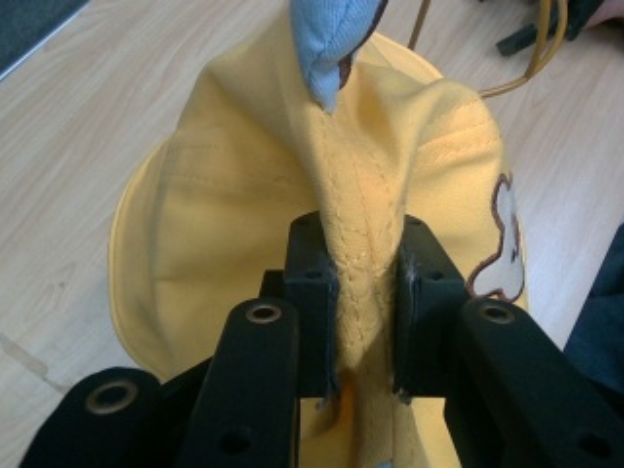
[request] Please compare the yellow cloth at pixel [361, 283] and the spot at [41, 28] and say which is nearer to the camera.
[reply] The yellow cloth at pixel [361, 283].
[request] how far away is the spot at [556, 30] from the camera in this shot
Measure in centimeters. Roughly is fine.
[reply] 42 cm.
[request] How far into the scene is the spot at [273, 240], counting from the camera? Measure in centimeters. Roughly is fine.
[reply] 15 cm.
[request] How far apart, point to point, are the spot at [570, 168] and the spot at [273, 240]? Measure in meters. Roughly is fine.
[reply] 0.40 m.
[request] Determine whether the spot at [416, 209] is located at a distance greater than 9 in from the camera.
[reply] No.
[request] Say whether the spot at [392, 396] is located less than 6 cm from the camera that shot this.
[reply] No.
